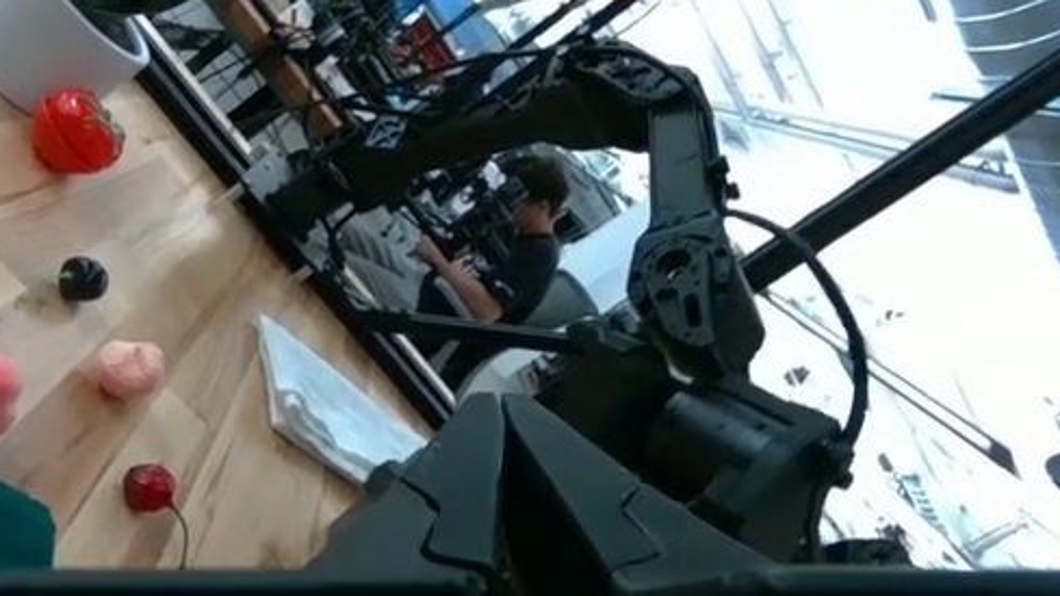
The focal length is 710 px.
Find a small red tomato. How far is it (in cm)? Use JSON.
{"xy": [79, 137], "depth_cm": 43.8}
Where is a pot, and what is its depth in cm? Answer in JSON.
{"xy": [35, 48], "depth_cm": 44.3}
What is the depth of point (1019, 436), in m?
3.203
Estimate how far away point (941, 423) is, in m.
3.653
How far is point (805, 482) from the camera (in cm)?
34.6
